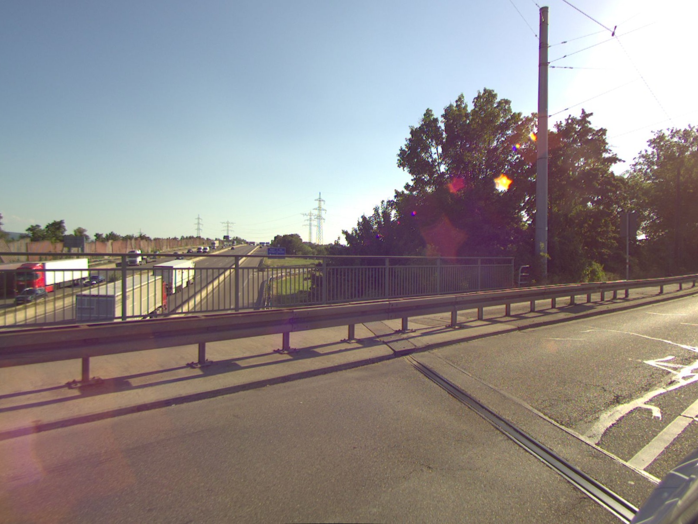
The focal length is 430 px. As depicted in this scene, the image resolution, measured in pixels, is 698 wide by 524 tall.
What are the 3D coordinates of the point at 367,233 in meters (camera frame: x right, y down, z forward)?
(0.95, -1.38, 21.78)

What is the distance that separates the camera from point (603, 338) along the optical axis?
858 cm

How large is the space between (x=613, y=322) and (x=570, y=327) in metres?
1.89

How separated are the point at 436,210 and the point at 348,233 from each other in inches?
188

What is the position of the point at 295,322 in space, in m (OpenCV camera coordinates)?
(-0.76, 0.84, 6.23)

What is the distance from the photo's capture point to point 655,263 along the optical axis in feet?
120

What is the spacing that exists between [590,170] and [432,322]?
77.9ft

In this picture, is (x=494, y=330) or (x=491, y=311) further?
(x=491, y=311)

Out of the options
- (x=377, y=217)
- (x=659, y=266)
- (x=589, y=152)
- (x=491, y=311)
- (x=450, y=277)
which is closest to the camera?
(x=491, y=311)

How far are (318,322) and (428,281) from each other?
9611 millimetres

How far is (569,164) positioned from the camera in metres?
27.8

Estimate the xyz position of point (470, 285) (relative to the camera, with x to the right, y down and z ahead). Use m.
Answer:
(4.44, 0.83, 15.89)

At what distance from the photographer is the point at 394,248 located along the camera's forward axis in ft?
67.8

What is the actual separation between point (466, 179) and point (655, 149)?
48.1m

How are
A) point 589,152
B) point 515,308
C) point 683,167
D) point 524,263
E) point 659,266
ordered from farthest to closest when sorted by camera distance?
point 683,167, point 659,266, point 589,152, point 524,263, point 515,308

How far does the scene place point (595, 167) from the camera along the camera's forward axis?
28.7 m

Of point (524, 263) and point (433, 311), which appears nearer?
point (433, 311)

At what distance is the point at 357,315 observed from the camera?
703 cm

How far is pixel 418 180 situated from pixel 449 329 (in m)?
17.9

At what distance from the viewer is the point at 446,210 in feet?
73.1

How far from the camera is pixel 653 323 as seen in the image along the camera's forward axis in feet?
35.2

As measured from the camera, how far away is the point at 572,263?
22.5m

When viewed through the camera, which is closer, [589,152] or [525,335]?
[525,335]
